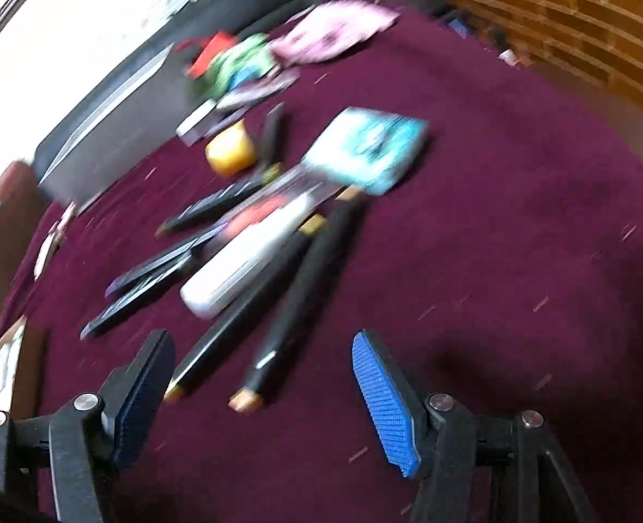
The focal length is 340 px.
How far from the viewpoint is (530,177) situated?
0.174 meters

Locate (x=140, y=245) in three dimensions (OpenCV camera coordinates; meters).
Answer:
(-0.191, -0.016, 0.320)

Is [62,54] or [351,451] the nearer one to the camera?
[351,451]

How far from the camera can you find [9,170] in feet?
3.921

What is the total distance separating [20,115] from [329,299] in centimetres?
204.9

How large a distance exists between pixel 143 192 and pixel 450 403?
1.393 feet

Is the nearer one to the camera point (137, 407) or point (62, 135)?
point (137, 407)

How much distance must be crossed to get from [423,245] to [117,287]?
267 millimetres

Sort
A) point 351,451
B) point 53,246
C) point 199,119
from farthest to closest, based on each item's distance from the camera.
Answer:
point 53,246
point 199,119
point 351,451

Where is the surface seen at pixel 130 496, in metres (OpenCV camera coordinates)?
(-0.123, 0.168, 0.163)

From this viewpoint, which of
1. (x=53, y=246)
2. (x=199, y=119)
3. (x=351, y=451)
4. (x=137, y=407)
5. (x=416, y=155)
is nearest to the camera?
(x=137, y=407)

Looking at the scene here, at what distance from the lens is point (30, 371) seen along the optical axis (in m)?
0.276

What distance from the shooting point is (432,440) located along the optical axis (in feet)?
0.216

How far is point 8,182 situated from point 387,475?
79.36 inches

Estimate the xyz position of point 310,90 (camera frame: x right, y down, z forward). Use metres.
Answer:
(-0.006, -0.187, 0.337)

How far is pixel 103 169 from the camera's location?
1.398 ft

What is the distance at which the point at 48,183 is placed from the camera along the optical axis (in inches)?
15.84

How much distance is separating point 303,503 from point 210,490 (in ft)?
0.193

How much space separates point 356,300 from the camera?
18.7 cm

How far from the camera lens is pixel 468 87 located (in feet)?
0.759

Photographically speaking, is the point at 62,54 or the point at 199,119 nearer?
the point at 199,119

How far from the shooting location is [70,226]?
46.6cm

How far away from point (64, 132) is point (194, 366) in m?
1.670
